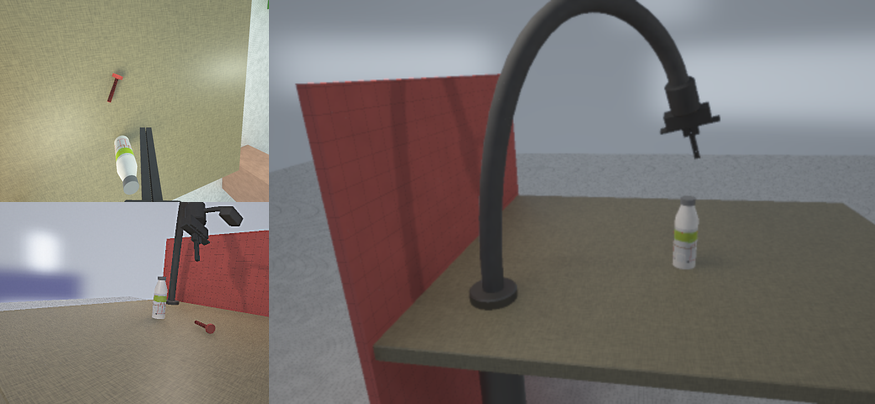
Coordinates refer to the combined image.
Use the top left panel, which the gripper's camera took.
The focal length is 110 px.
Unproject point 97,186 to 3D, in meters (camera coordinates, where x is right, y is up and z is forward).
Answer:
(-0.123, -0.281, 0.355)

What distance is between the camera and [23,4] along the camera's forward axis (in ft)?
0.74

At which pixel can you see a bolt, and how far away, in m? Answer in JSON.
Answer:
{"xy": [113, 87], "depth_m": 0.285}

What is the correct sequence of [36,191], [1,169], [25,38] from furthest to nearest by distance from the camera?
[36,191] → [1,169] → [25,38]

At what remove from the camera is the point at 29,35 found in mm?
238

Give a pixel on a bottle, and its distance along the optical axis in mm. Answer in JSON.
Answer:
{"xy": [126, 165], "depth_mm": 229}

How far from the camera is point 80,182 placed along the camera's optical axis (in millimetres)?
338

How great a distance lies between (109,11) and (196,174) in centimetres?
65.1

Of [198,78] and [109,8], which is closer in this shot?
[109,8]

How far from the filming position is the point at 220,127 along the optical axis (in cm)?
43.4

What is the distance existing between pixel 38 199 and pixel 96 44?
47.6 centimetres

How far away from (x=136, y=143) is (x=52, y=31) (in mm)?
377

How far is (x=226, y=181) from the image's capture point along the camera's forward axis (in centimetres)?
154.5

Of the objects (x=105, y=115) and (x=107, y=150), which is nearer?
(x=105, y=115)

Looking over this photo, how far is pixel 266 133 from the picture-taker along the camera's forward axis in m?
1.64

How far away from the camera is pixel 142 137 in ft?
0.35

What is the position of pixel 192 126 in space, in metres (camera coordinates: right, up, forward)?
(0.214, -0.094, 0.398)

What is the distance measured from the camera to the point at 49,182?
1.032ft

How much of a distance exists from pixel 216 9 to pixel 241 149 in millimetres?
1992
